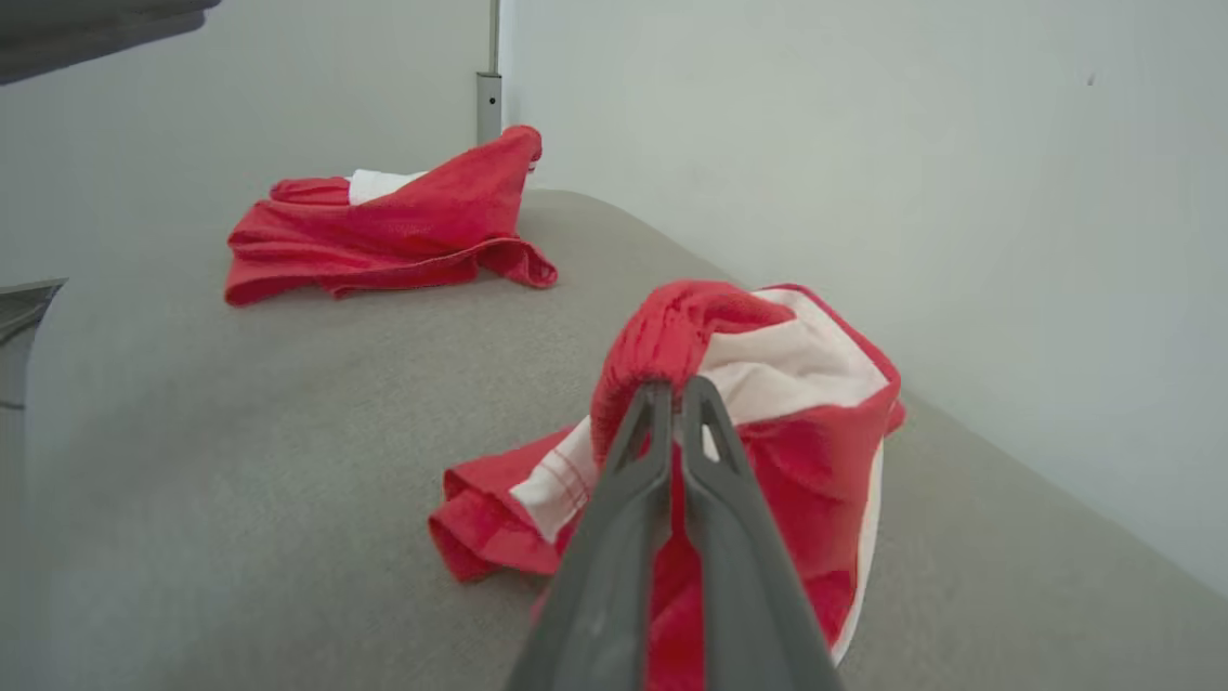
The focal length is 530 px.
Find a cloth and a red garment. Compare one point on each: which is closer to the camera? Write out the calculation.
Cloth: at (820, 446), depth ≈ 13.2 cm
Red garment: at (412, 240), depth ≈ 36.7 cm
Compare the depths: 13.2 < 36.7
Answer: cloth
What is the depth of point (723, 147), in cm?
67.3
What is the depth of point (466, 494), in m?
0.209
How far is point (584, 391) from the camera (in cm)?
30.6
